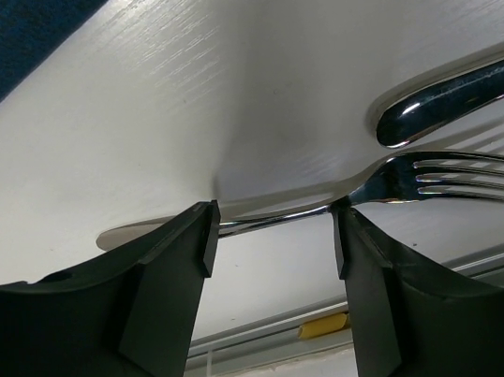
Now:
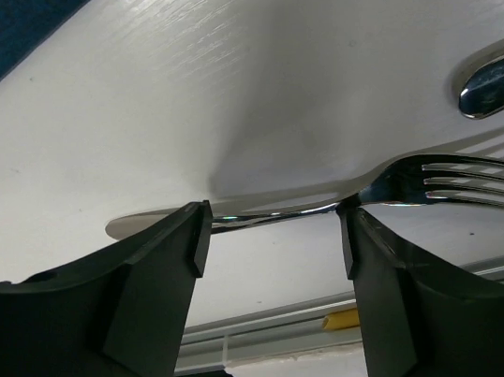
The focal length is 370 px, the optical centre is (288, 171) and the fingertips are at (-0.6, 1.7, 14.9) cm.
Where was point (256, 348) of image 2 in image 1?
[238, 361]
